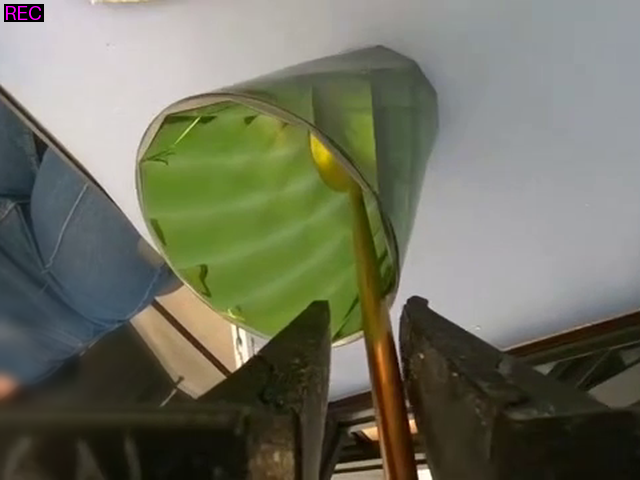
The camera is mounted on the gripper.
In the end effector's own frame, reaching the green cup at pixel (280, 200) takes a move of 0.03 m left, 0.01 m up and 0.08 m forward.
